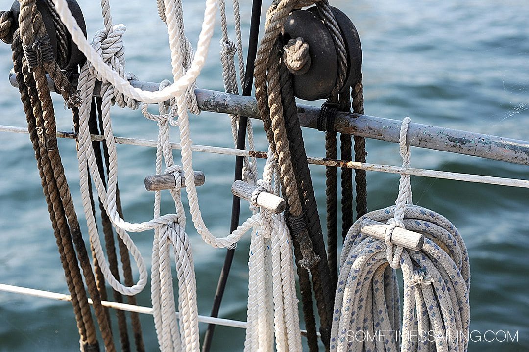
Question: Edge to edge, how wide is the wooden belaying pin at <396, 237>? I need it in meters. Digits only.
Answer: 0.03

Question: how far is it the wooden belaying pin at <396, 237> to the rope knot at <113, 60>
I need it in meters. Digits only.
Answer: 0.60

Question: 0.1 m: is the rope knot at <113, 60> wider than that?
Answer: nope

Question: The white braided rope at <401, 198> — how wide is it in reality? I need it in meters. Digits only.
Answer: 0.03

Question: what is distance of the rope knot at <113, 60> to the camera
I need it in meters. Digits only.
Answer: 1.65

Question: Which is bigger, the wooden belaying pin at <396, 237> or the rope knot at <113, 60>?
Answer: rope knot

